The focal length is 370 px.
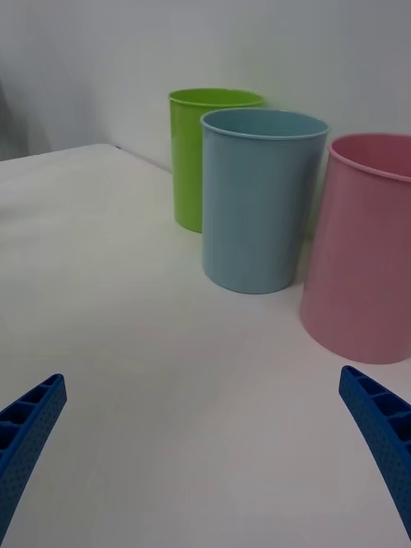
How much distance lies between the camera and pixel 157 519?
0.945 feet

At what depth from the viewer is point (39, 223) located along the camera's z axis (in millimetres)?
699

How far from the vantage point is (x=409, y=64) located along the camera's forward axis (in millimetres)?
467

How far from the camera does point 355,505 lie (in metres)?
0.30

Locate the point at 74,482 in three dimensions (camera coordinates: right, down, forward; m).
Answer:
(-0.112, 0.179, 0.309)

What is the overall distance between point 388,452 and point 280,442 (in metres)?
0.26

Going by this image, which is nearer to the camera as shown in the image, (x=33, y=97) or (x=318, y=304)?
(x=318, y=304)

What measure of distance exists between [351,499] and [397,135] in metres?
0.39

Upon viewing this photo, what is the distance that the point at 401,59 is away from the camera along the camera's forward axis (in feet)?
1.54

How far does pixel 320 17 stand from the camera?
20.67 inches

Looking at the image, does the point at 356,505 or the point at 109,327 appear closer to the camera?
the point at 356,505

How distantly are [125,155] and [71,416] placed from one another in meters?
0.86

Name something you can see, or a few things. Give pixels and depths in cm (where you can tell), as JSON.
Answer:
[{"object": "light blue bin", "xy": [259, 204], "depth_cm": 45.7}, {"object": "lime green bin", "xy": [200, 158]}, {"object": "pink bin", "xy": [374, 257], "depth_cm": 36.0}]

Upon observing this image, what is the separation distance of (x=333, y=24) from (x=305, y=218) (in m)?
0.28

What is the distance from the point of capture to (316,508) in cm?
29.9

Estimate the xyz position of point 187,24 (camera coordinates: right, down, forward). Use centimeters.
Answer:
(-3.6, -49.0, 71.8)

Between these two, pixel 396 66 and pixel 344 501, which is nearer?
pixel 344 501

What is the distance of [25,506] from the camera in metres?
0.29
